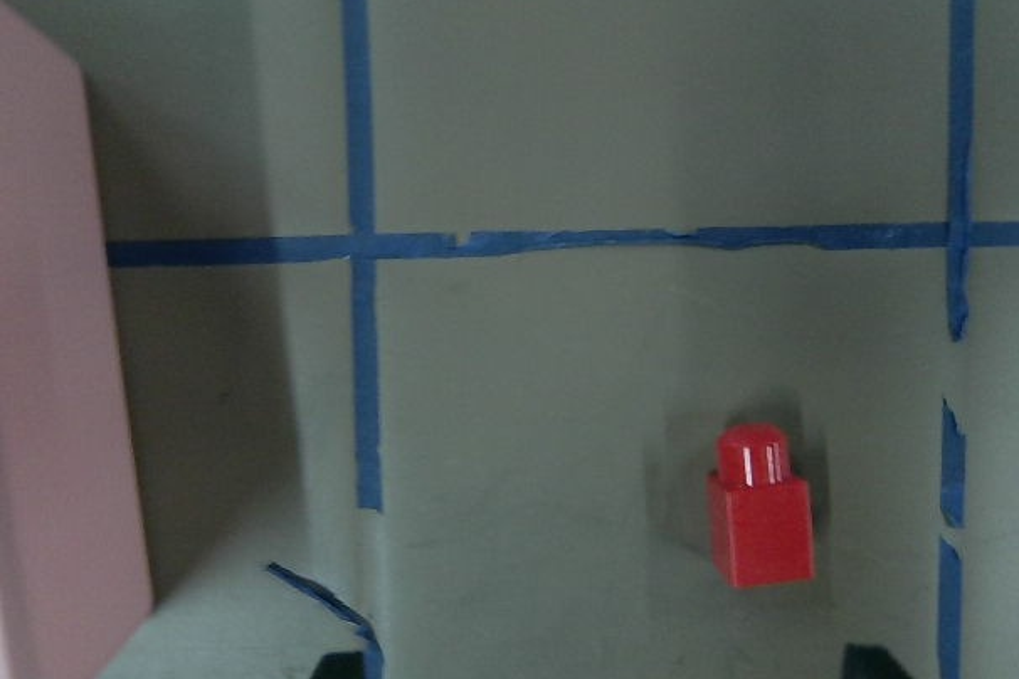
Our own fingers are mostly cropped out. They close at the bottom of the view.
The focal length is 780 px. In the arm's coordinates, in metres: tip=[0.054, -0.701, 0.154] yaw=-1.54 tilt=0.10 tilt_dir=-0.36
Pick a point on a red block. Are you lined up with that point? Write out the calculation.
Red block: pixel (760, 503)
Where the gripper would land: (558, 519)
Error right in the picture ≈ 0.072 m
Error up in the picture ≈ 0.010 m
Picture right, in the arm's axes = (cos(yaw), sin(yaw)) = (cos(-1.54), sin(-1.54)) = (0.031, -1.000)
Picture up, in the arm's axes = (-sin(yaw), cos(yaw)) = (1.000, 0.031)
Move = error right × picture right + error up × picture up = 0.072 × (0.031, -1.000) + 0.010 × (1.000, 0.031) = (0.012, -0.072) m
Target = tip + move = (0.054, -0.701) + (0.012, -0.072) = (0.066, -0.773) m
Length of the move = √(0.012² + (-0.072)²) = 0.073 m
Lined up (within 0.02 m)? 0.073 ≥ 0.02, so no
